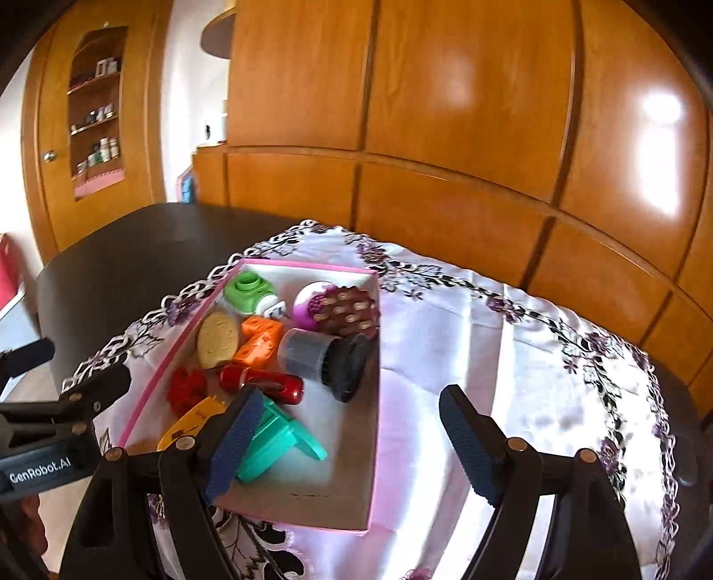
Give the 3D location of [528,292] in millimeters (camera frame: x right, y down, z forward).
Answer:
(357, -38, 466)

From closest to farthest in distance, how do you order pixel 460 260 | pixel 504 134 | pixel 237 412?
pixel 237 412 → pixel 504 134 → pixel 460 260

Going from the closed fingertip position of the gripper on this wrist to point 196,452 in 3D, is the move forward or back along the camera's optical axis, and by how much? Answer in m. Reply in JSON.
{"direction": "back", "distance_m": 0.063}

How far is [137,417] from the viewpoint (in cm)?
15.6

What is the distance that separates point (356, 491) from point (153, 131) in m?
2.078

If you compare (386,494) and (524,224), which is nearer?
(386,494)

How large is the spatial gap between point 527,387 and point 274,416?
10.56 inches

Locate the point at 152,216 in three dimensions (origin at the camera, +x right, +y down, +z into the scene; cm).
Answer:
(-56.9, -27.3, 60.0)

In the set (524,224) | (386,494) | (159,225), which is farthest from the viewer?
(159,225)

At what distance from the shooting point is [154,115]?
1.073m

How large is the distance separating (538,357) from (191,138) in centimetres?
178.0

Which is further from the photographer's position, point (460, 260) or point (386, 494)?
point (460, 260)

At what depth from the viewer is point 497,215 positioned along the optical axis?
1.376ft

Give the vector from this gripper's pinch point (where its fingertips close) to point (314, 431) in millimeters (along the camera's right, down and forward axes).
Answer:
(-29, 56, 68)

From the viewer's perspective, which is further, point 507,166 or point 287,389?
point 507,166

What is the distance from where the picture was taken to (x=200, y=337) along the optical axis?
0.233 metres

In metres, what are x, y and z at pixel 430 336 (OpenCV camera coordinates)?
(0.092, 0.028, 0.304)

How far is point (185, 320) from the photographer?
28.6 cm

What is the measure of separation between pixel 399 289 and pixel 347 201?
0.264m

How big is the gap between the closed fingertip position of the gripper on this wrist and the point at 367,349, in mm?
96

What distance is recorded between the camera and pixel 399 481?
0.172 metres

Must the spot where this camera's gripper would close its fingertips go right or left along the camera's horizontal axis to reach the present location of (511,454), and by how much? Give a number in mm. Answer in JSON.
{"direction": "right", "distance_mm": 47}

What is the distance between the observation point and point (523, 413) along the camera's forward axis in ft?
0.753

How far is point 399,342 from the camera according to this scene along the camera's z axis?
29.0 centimetres

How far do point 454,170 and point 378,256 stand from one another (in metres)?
0.209

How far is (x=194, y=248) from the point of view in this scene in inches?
17.31

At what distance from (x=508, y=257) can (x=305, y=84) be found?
1.737 feet
